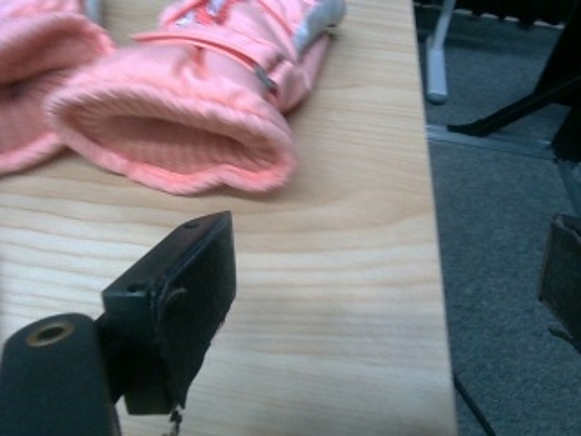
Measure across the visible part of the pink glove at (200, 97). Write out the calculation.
Physical span ≈ 10.5 cm
Opposite edges: (49, 97), (304, 97)
Span in pixels = 304 − 49 = 255 px
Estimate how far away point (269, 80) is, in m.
0.167
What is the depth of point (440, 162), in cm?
117.2
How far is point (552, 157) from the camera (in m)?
1.245
